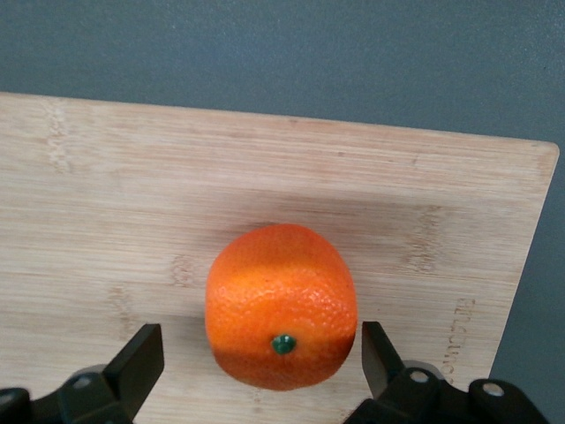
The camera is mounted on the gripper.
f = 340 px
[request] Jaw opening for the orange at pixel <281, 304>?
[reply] 5.9 cm.
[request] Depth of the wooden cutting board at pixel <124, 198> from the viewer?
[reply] 17.0 cm.
